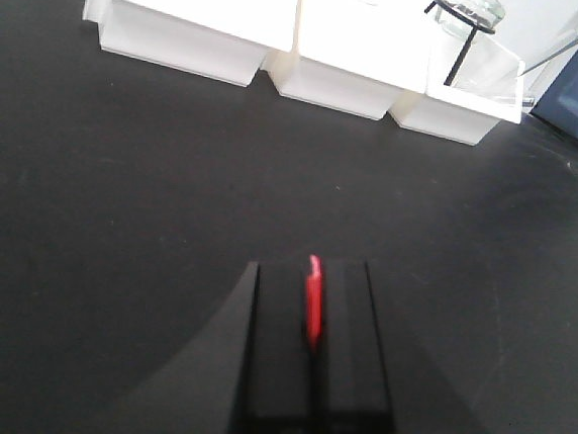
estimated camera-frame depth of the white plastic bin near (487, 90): 625 mm
